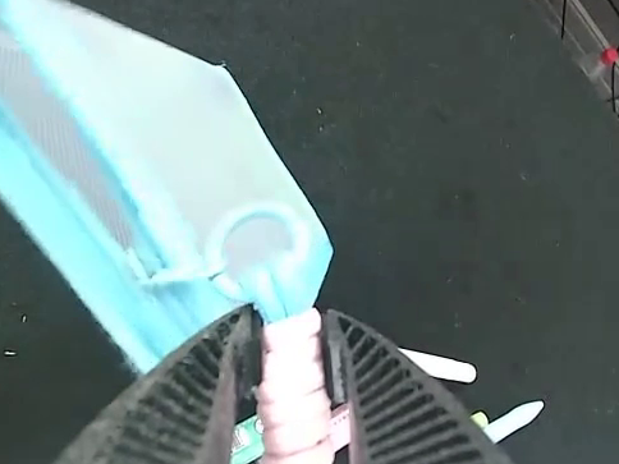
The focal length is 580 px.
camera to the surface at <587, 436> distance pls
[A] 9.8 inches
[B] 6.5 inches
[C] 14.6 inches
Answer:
C
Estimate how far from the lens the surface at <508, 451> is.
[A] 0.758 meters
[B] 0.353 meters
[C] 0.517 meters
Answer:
B
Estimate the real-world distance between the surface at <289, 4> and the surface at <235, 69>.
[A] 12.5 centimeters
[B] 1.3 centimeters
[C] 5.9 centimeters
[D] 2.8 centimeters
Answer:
C
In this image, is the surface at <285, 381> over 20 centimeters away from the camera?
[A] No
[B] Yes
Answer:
A
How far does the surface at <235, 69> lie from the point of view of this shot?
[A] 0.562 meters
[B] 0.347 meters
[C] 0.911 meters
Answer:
B
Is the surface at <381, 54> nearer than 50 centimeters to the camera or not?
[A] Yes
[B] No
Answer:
A
